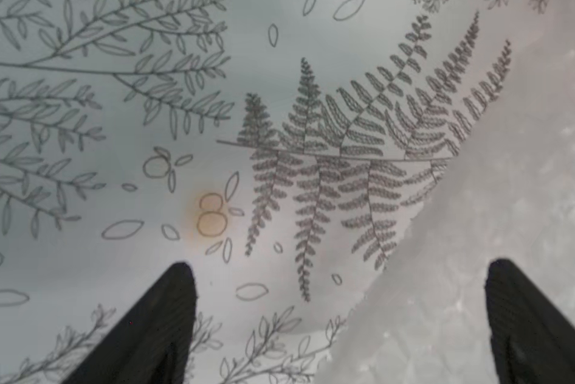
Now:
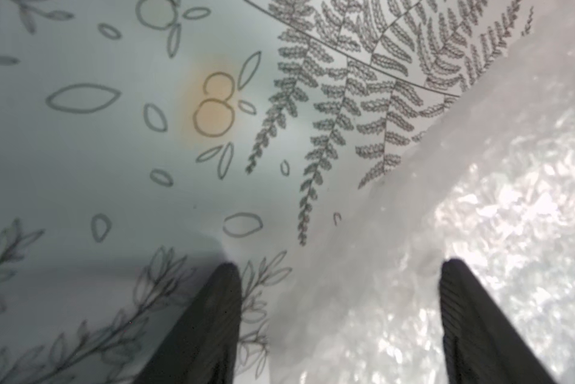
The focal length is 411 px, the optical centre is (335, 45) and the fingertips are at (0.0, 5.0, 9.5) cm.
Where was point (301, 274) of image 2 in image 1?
[311, 322]
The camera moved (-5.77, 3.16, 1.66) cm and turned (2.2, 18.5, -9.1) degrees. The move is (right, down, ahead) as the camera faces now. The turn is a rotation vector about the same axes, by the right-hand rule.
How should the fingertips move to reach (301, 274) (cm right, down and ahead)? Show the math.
Match in image 1: (311, 322)
Lens distortion: small
Corrected for the turn = (311, 322) rotated by (-2.2, -18.5, 9.1) degrees = (115, 354)
Parallax in x = 115 - 301 = -186 px
Pixels from centre = 115 - 335 = -220 px
Depth = (focal length * move right - pixels from centre * move ahead) / parallax = (411 * (-5.77) - (-220) * 1.66) / (-186) = (-2371.47 - (-365.2)) / (-186) = -2006.27 / (-186) = 10.8 cm
Right of the camera ~ -0.9 cm
Down from the camera ~ 5.6 cm
Offset = (right, down, depth) - fingertips = (-0.9, 5.6, 10.8) - (0.0, 5.0, 9.5) = (-0.9, 0.6, 1.3) cm
Between the fingers? maybe
